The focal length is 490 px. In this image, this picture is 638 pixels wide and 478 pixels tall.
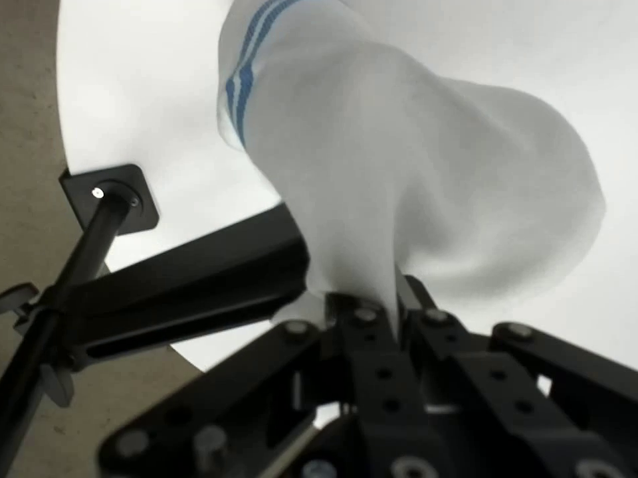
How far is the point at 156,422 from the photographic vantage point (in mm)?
88

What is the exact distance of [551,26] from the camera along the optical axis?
47.6cm

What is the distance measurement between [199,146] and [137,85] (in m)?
0.083

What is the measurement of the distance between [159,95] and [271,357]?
1.391 ft

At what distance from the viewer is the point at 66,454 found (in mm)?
1938

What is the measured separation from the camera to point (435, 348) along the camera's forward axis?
118mm

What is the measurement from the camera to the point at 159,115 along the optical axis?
0.480 meters

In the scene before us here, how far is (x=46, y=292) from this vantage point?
1.205 feet

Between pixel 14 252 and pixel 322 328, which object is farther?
pixel 14 252

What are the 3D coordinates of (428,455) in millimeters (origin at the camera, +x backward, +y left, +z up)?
(-76, -17, -33)

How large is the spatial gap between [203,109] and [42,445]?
6.515ft

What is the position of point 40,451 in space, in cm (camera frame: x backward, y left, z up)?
(-191.4, 114.3, -87.2)

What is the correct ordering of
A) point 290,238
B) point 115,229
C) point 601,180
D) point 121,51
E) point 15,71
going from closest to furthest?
point 290,238 → point 121,51 → point 115,229 → point 601,180 → point 15,71

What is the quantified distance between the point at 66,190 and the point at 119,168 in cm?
6.5

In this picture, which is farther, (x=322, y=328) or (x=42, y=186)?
(x=42, y=186)

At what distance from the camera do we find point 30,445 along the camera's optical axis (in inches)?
74.36

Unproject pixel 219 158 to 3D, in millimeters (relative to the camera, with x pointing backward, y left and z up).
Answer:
(-510, 106, 86)

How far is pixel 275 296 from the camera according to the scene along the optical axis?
0.295 metres

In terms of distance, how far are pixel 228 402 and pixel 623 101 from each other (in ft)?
1.857

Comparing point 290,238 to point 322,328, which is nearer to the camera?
point 322,328

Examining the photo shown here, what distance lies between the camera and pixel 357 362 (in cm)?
10.4

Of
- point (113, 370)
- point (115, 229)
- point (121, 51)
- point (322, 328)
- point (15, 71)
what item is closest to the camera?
point (322, 328)

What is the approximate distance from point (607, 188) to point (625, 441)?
0.547 meters
